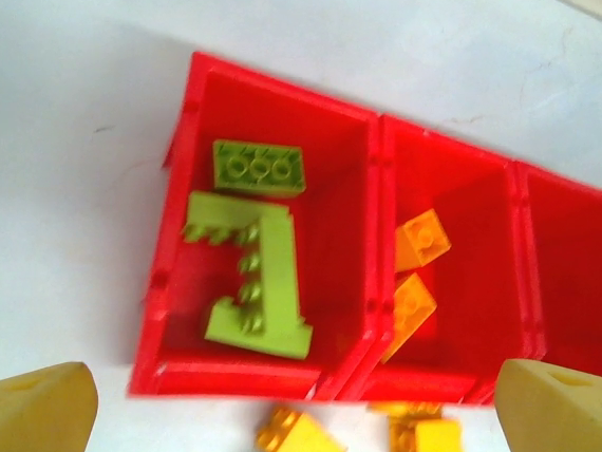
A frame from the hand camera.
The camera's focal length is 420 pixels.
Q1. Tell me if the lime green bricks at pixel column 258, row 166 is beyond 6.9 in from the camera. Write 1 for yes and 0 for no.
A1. 1

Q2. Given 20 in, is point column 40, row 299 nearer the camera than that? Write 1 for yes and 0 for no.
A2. 1

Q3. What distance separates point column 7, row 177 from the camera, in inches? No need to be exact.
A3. 9

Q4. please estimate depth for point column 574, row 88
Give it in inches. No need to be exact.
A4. 21

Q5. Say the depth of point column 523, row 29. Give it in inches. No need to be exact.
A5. 20

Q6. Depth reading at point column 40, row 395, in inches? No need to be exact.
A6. 3

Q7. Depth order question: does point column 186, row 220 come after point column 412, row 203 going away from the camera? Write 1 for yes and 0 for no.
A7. 0

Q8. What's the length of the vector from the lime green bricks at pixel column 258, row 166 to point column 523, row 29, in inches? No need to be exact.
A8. 17

